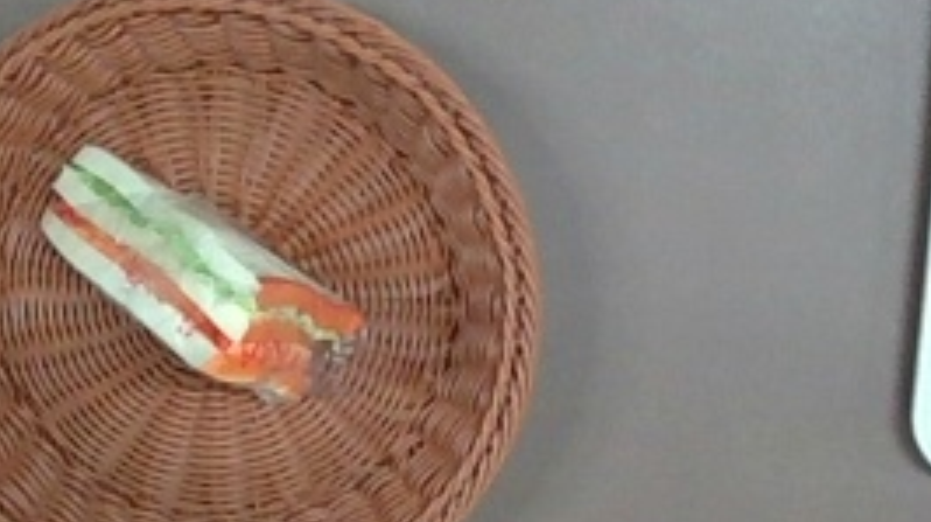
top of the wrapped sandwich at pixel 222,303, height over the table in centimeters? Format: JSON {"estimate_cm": 13.6}
